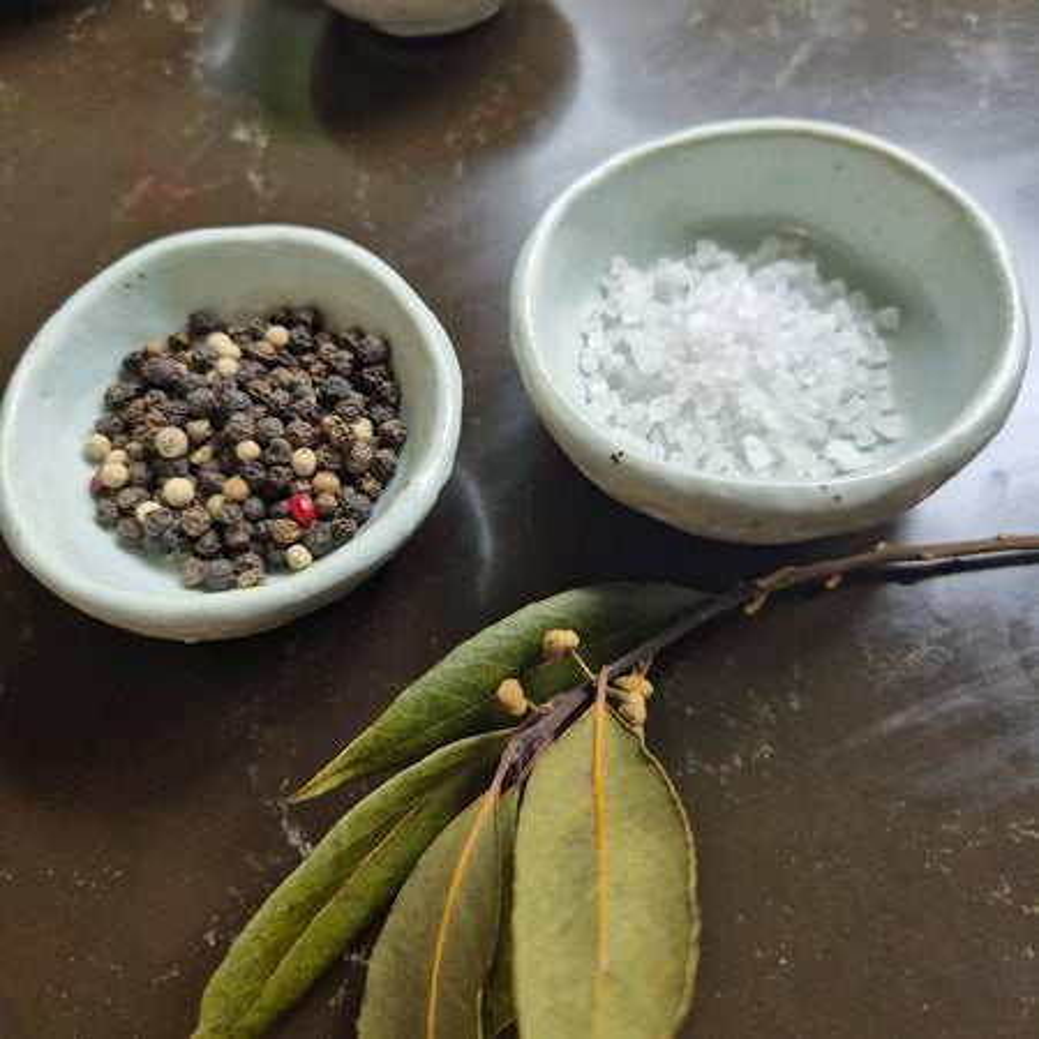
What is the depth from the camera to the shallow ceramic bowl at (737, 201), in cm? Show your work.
Edges: (509, 331), (1029, 331)
Physical size across the view ≈ 9.3 cm
Size in the image = 1029 - 509 = 520 px
Focal length ≈ 850 px
Distance = focal length * physical size / size in the image = 850 * 9.3 / 520 = 15.2 cm
